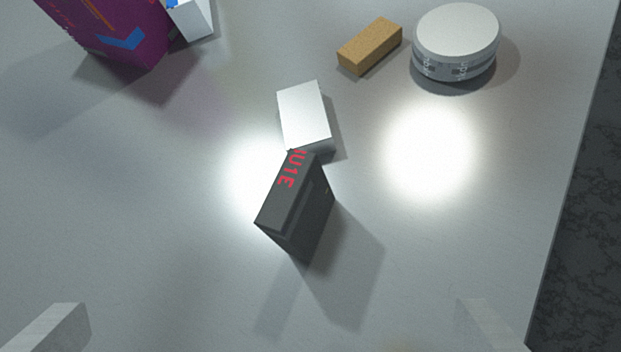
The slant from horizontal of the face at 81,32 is 90°.
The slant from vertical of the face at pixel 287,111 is 90°.
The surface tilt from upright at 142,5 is 0°.
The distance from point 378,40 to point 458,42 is 86 mm.
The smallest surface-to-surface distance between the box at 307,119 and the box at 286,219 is 41 mm.
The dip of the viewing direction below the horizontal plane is 59°.
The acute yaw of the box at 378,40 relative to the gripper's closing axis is 39°.
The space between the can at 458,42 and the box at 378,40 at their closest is 18 mm.
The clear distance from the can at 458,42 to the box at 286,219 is 167 mm.
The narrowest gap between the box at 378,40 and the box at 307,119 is 43 mm.
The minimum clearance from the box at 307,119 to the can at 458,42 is 106 mm.
